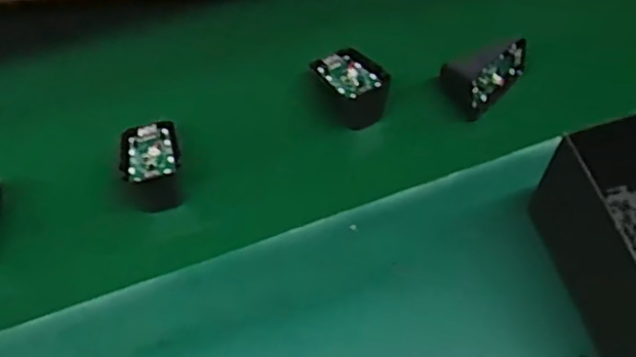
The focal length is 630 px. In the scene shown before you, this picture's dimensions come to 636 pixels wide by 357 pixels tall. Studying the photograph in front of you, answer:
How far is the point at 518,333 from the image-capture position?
0.389 m

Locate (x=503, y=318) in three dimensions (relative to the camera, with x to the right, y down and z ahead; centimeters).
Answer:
(11.5, 8.7, 39.3)

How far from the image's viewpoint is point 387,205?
446 millimetres

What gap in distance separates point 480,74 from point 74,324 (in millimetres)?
342

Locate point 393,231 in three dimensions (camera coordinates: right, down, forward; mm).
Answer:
(51, 36, 430)

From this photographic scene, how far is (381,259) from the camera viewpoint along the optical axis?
0.417 m

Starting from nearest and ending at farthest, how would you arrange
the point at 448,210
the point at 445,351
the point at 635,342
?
the point at 635,342
the point at 445,351
the point at 448,210

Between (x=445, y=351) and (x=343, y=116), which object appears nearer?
(x=445, y=351)

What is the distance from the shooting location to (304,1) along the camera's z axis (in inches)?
23.04

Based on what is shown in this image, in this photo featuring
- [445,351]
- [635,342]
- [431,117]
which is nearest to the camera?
[635,342]

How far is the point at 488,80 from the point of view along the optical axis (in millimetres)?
494

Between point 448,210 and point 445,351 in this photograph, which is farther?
point 448,210

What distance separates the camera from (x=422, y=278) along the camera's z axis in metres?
0.406

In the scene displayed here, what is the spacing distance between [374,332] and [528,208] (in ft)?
0.454

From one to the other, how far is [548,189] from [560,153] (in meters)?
0.028

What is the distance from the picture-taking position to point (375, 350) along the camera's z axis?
1.272 feet

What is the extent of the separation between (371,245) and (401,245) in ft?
0.065

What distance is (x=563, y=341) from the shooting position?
38.9cm

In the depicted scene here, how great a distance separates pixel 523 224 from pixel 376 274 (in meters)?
0.107

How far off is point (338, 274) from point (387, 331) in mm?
48

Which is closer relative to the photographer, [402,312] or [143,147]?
[402,312]

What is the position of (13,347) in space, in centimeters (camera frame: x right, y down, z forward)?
(-19.0, 10.5, 39.4)

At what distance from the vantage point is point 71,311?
0.402 m
